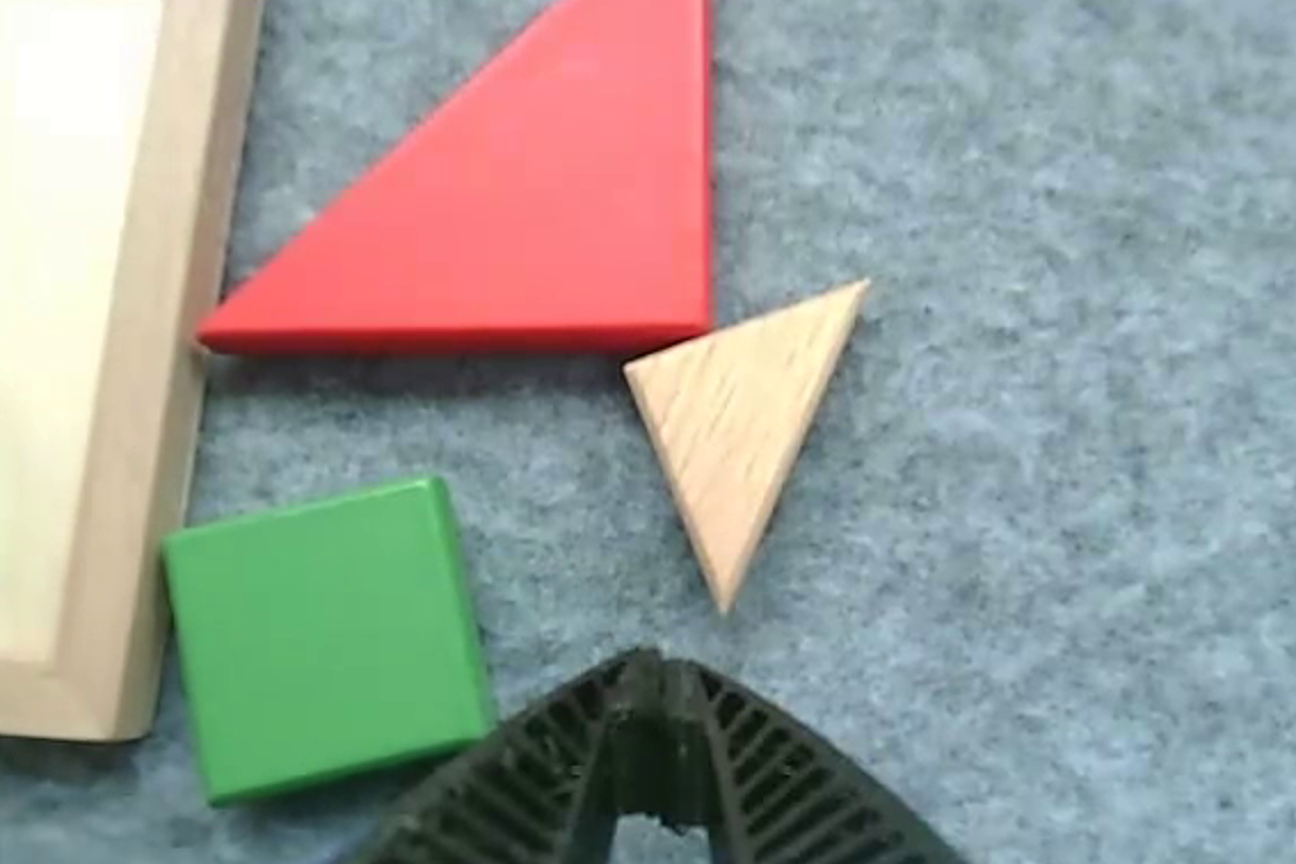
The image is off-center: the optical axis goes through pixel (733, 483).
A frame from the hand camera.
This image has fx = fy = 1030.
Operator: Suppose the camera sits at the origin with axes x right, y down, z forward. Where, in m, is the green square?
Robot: (-0.051, 0.018, 0.128)
